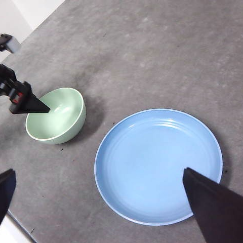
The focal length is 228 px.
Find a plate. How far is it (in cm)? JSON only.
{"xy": [158, 164], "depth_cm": 37.7}
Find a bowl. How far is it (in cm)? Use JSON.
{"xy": [57, 116], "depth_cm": 52.7}
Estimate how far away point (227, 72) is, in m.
0.435
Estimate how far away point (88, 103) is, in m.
0.524
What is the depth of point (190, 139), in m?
0.381
